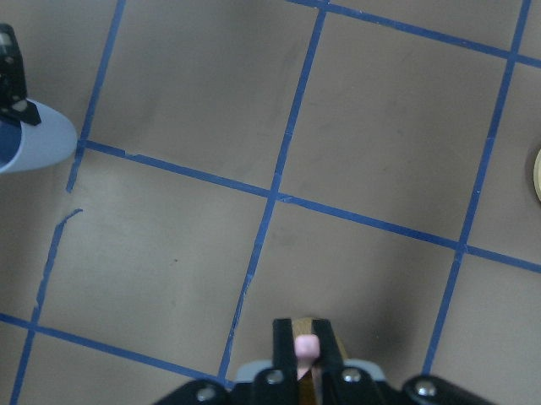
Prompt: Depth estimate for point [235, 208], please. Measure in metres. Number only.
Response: 0.481

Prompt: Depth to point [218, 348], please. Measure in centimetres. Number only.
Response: 48.2

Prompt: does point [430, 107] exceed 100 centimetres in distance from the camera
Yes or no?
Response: no

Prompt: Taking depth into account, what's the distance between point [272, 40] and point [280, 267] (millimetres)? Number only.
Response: 278

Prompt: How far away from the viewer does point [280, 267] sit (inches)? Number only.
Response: 18.9

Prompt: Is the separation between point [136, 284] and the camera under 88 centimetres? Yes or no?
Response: yes

